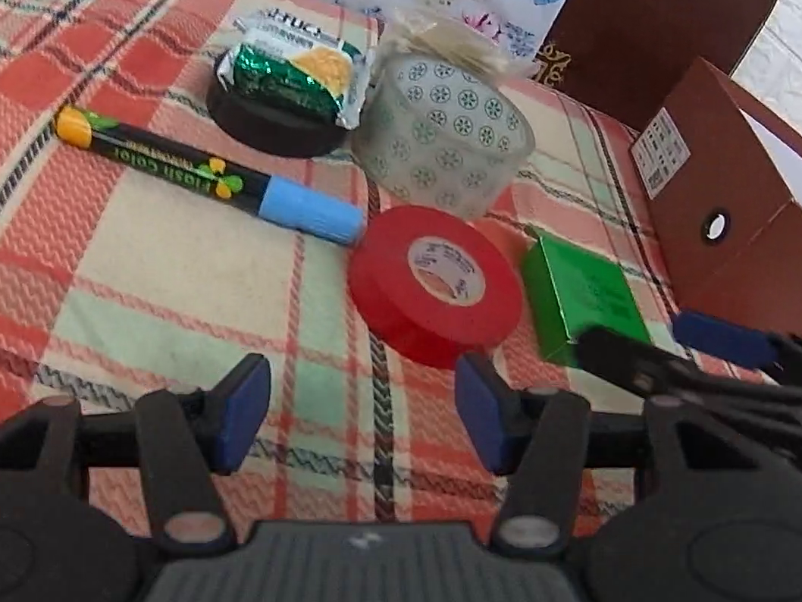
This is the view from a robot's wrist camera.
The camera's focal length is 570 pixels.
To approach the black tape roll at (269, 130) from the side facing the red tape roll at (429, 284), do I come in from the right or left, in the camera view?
right

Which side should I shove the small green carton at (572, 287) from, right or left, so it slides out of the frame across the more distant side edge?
right

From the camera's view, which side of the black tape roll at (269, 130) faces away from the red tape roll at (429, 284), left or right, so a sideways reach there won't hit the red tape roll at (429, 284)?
left

